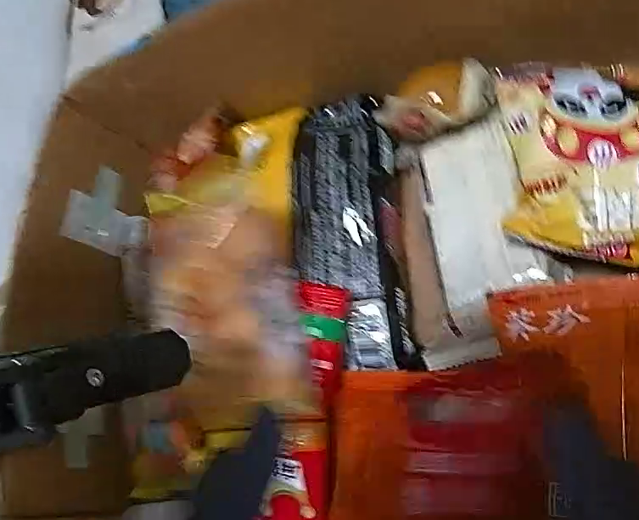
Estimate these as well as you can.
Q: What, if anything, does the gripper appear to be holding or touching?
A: It looks to be at a blurry, clear-wrapped pack with orange-brown contents, though the blur makes it hard to tell if it is gripped.
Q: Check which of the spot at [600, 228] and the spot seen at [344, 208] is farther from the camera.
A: The spot seen at [344, 208].
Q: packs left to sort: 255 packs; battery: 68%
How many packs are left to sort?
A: There are 255 packs left to sort.
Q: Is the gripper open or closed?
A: The gripper looks open, with its dark fingers spread apart.
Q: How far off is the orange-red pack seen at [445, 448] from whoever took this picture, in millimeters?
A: Around 188 millimetres.
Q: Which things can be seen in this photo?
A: A cardboard box with tape on its side holds assorted snack packs in orange, red, yellow, black and white, with dark gripper parts in front.
